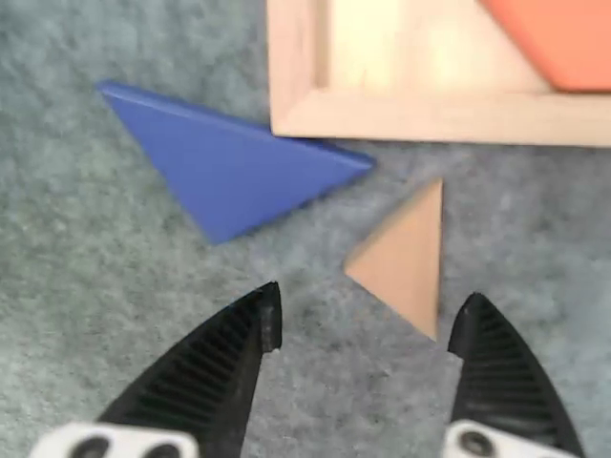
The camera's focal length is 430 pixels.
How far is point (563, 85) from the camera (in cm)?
9.7
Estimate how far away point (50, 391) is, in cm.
15.9
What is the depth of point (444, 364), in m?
0.148
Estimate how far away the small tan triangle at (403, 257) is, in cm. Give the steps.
True size ≈ 2.6 cm
Edge pixels: (349, 255), (440, 259)
Size in pixels = √((440 - 349)² + (259 - 255)²) = 91 px
Distance from the camera = focal length × true size / size in pixels = 430 × 2.6 / 91 = 12.3 cm
